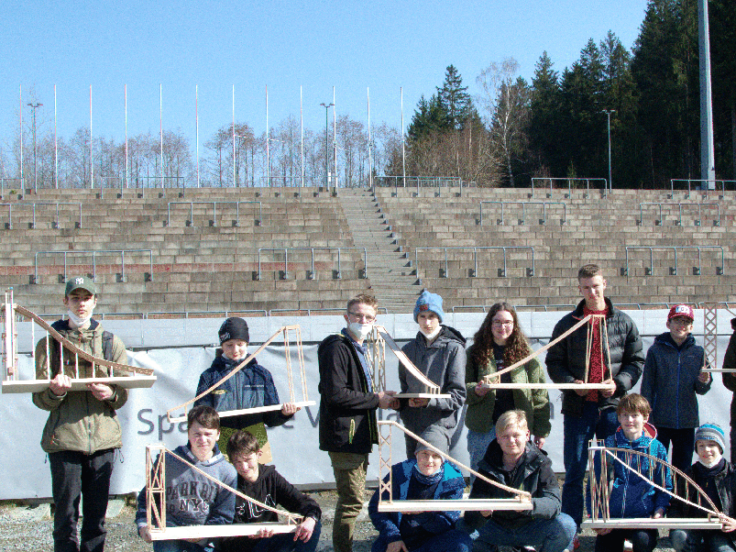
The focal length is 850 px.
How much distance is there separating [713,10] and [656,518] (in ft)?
196

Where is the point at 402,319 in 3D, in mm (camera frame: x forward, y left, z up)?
(17769, -742, -915)

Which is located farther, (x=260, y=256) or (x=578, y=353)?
(x=260, y=256)

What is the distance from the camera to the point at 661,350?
6.25m

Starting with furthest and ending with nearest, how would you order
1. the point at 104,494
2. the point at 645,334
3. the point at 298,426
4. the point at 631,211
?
the point at 631,211 > the point at 645,334 > the point at 298,426 > the point at 104,494

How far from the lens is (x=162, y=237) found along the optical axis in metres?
27.2

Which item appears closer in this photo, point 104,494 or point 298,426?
point 104,494

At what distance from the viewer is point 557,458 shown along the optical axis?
8969mm

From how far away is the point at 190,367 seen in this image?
8868mm

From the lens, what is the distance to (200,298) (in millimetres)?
21751

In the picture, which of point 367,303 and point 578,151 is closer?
point 367,303

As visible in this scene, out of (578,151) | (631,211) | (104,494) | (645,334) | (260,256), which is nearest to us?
(104,494)

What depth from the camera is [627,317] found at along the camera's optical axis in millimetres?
6230

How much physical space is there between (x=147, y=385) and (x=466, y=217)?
24718 millimetres

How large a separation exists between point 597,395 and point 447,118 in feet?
238

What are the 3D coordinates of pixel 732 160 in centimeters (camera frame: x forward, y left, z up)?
(5647, -2480, 791)

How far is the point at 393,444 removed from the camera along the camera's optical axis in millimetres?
8443

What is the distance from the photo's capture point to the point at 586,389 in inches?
228

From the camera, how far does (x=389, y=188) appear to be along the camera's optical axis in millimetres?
34850

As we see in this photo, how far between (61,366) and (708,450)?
421cm

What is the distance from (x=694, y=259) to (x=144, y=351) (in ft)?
66.0

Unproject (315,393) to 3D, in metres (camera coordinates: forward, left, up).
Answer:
(8.82, 0.53, -1.22)

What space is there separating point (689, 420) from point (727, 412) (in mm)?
3386
